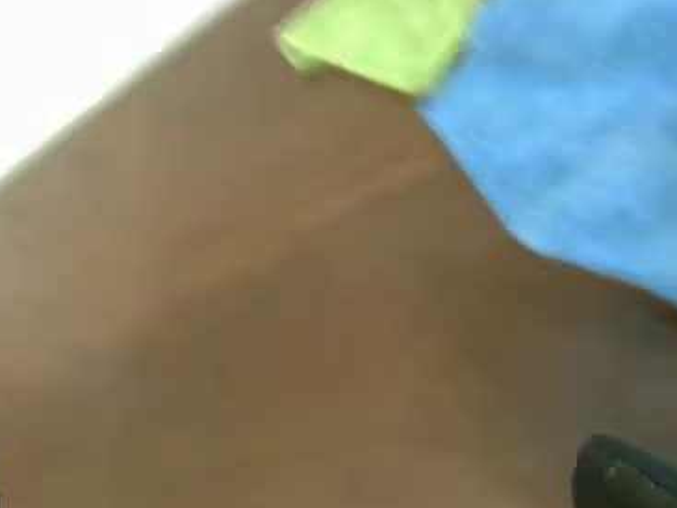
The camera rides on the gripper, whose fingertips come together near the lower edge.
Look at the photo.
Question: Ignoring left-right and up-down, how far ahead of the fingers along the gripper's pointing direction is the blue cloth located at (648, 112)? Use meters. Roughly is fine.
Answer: 0.16 m.

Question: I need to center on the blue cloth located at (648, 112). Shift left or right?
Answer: Right.

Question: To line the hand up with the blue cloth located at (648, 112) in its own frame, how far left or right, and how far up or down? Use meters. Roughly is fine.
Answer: 0.14 m to the right and 0.03 m up.

